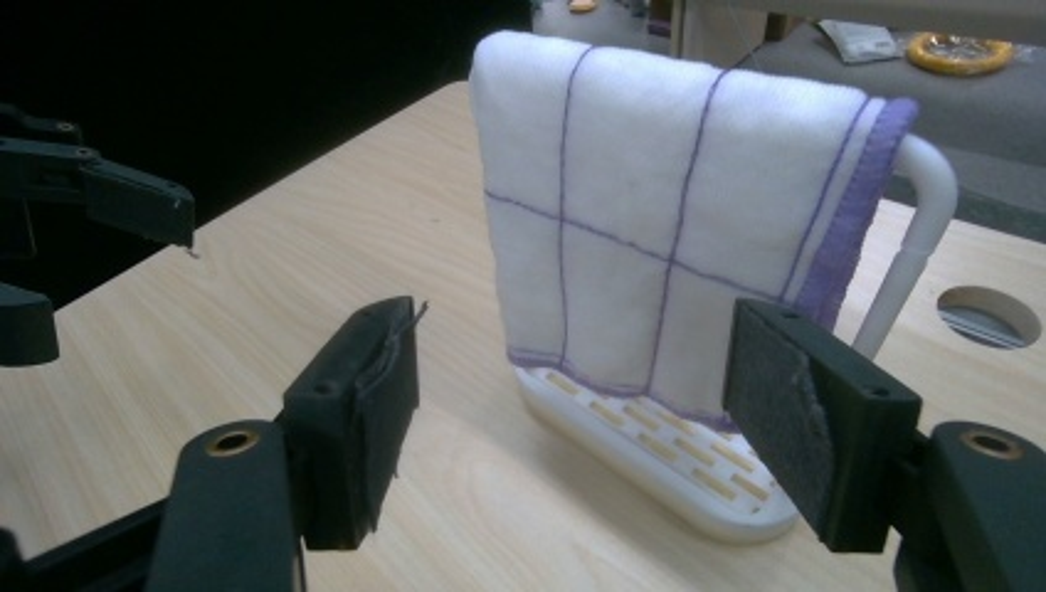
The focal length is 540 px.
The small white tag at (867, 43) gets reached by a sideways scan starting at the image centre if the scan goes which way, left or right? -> right
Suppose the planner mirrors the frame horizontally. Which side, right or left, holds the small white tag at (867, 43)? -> left
